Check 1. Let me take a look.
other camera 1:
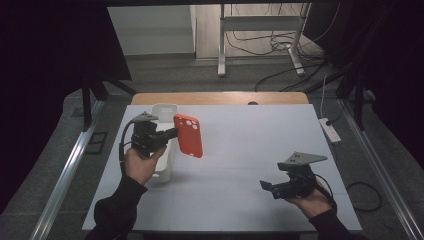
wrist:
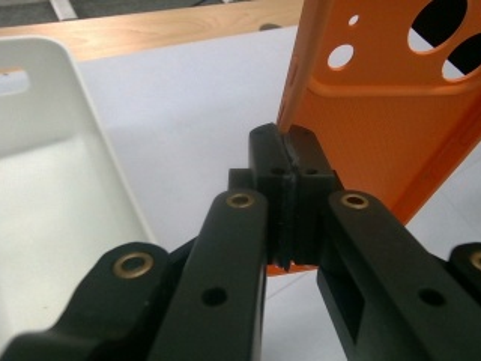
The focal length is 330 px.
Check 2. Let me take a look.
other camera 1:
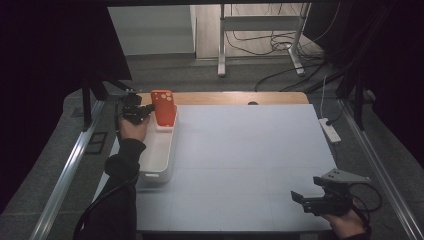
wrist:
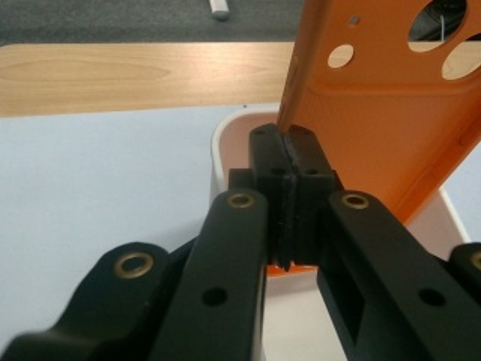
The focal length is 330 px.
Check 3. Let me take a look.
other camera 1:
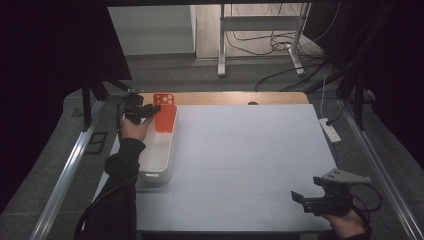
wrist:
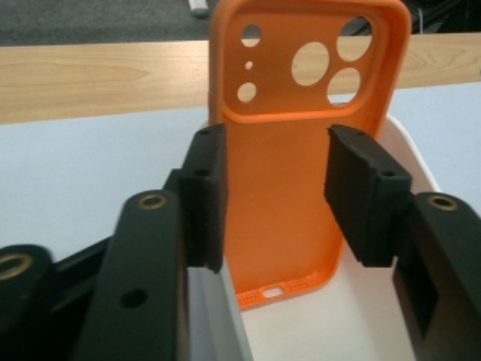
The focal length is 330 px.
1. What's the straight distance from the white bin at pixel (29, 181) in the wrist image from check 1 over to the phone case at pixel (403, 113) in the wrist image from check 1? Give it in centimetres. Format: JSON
{"estimate_cm": 27.0}
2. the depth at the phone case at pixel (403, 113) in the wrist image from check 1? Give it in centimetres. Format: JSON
{"estimate_cm": 12.4}
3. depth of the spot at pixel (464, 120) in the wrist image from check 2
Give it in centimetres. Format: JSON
{"estimate_cm": 13.3}
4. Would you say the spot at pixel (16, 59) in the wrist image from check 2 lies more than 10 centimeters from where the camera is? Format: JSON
{"estimate": true}
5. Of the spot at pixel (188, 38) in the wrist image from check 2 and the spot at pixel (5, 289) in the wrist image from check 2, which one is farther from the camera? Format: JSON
{"estimate": "spot at pixel (188, 38) in the wrist image from check 2"}
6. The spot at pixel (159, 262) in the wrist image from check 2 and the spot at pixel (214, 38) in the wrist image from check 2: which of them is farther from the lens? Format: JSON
{"estimate": "spot at pixel (214, 38) in the wrist image from check 2"}
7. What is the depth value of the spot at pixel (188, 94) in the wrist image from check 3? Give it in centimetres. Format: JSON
{"estimate_cm": 28.4}
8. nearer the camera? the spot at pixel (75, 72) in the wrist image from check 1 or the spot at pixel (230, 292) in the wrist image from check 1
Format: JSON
{"estimate": "spot at pixel (230, 292) in the wrist image from check 1"}
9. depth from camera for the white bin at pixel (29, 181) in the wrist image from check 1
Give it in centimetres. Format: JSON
{"estimate_cm": 26.3}
